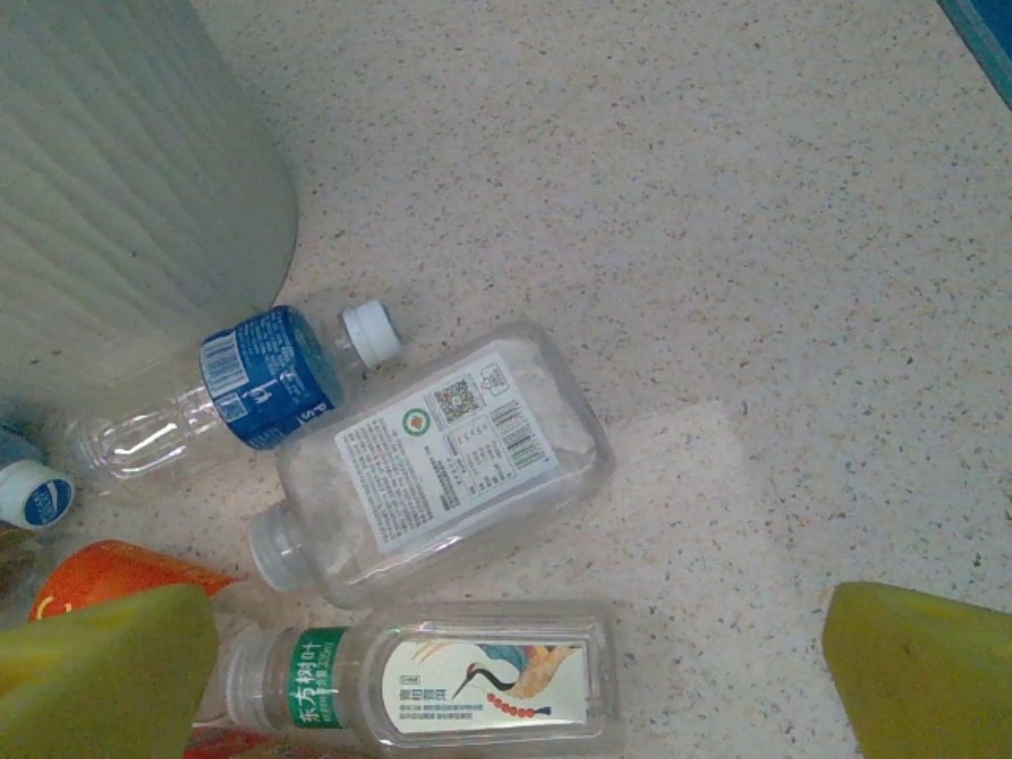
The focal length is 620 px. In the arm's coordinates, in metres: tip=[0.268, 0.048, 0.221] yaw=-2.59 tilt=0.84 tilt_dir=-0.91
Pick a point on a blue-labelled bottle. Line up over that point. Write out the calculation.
Blue-labelled bottle: at (261, 378)
Going straight down, the gripper lands at: (565, 625)
Error right in the picture ≈ -0.134 m
Error up in the picture ≈ 0.106 m
Picture right, in the arm's axes = (cos(yaw), sin(yaw)) = (cos(-2.59), sin(-2.59)) = (-0.852, -0.524)
Picture up, in the arm's axes = (-sin(yaw), cos(yaw)) = (0.524, -0.852)
Move = error right · picture right + error up · picture up = -0.134 · (-0.852, -0.524) + 0.106 · (0.524, -0.852) = (0.170, -0.020) m
New position = tip + move = (0.268, 0.048) + (0.170, -0.020) = (0.438, 0.028) m
Distance to move = √(0.170² + (-0.020)²) = 0.171 m
Lined up before the move (within 0.02 m)? 0.171 ≥ 0.02, so no
